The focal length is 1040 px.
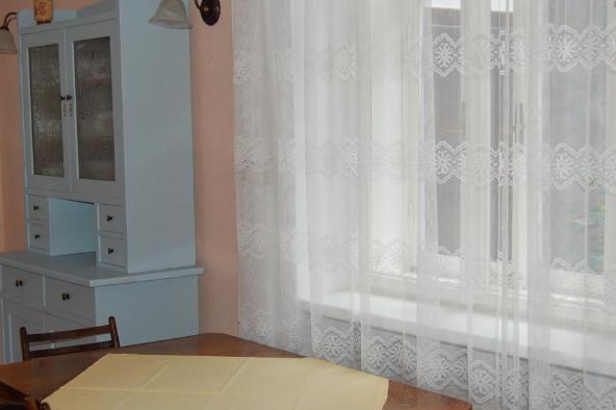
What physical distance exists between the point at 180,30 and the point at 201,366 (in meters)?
1.46

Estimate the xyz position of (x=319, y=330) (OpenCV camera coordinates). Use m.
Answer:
(0.04, 0.41, 3.39)

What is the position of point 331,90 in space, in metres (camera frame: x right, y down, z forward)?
(0.07, -0.36, 3.26)

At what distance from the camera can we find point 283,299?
3.51 meters

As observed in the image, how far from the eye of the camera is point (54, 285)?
4.10 m

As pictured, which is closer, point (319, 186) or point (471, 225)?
point (471, 225)

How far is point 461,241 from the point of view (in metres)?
2.87

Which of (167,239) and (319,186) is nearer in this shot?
(319,186)

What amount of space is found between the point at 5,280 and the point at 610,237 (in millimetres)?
2855

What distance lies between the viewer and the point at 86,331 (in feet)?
11.5

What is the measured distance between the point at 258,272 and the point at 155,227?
1.77 feet

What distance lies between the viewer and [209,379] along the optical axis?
2.90 m

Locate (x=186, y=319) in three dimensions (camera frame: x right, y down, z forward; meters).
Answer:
(-0.47, 0.45, 4.03)

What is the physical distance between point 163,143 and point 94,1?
3.33ft

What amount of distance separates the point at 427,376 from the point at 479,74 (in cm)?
87

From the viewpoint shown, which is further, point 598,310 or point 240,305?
point 240,305

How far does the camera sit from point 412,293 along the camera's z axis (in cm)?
310

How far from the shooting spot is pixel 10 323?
446cm

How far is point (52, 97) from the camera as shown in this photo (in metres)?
4.31

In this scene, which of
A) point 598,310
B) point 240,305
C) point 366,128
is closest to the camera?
point 598,310

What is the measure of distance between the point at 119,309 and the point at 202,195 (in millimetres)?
559

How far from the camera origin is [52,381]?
2919 mm

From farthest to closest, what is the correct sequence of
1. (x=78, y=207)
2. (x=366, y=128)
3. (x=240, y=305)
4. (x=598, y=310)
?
(x=78, y=207) → (x=240, y=305) → (x=366, y=128) → (x=598, y=310)
